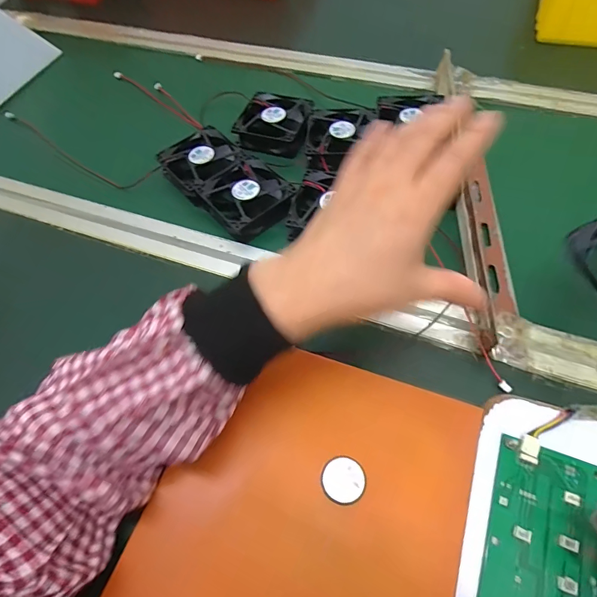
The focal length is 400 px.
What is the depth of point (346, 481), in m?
0.266
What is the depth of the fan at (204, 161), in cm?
45.8
